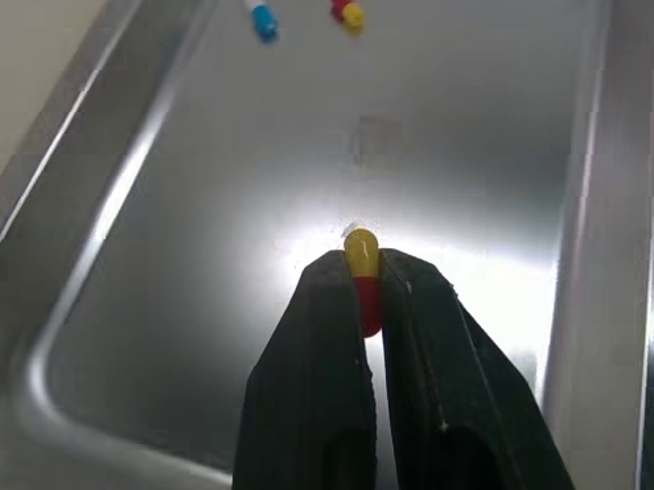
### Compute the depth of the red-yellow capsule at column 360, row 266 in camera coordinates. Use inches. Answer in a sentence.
The red-yellow capsule at column 360, row 266 has a depth from the camera of 3.9 inches.

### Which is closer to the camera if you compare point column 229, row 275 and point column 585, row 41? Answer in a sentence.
Measured from the camera, the closer of point column 229, row 275 and point column 585, row 41 is point column 229, row 275.

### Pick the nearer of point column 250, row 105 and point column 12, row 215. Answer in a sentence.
Of point column 250, row 105 and point column 12, row 215, the camera is closer to point column 12, row 215.

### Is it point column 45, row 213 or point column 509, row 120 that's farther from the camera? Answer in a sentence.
Comparing how far point column 45, row 213 and point column 509, row 120 are from the camera, the farther is point column 509, row 120.

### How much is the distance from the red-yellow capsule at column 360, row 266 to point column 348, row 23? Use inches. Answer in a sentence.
The Euclidean distance from the red-yellow capsule at column 360, row 266 to point column 348, row 23 measures 6.1 inches.

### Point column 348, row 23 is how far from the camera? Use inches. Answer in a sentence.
The picture puts point column 348, row 23 at a depth of 8.5 inches.

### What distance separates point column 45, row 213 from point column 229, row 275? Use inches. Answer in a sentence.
A string stretched from point column 45, row 213 to point column 229, row 275 would measure 2.4 inches.

